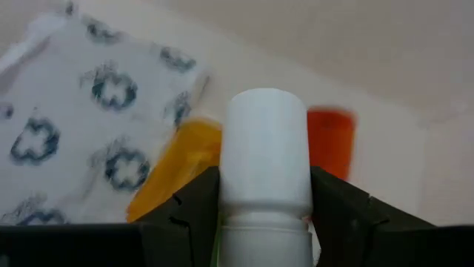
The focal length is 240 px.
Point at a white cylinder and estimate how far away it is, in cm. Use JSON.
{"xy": [264, 155], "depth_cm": 9.0}
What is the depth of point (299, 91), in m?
0.203
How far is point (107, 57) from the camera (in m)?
0.191
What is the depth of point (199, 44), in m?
0.202
